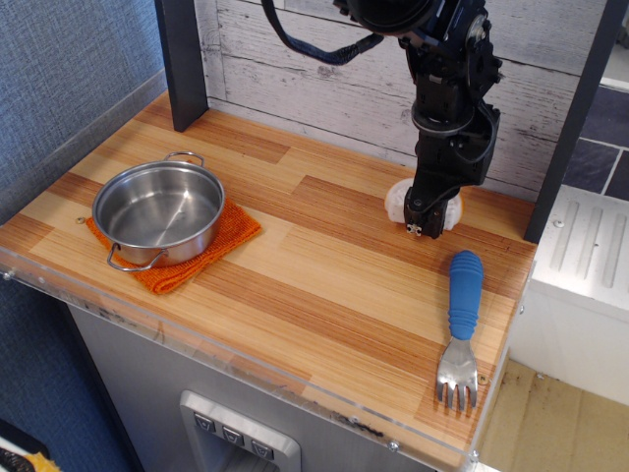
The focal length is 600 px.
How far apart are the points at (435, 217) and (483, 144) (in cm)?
6.9
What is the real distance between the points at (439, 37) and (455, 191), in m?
0.192
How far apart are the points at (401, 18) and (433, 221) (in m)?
0.192
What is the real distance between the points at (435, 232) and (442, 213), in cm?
2.5
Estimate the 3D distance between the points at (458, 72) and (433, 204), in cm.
9.8
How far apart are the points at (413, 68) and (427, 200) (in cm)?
8.7
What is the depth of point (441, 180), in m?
0.412
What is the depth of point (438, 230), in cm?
44.2
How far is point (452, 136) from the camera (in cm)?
38.4
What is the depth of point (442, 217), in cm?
42.9
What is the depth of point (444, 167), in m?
0.411
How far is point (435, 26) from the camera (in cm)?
30.4
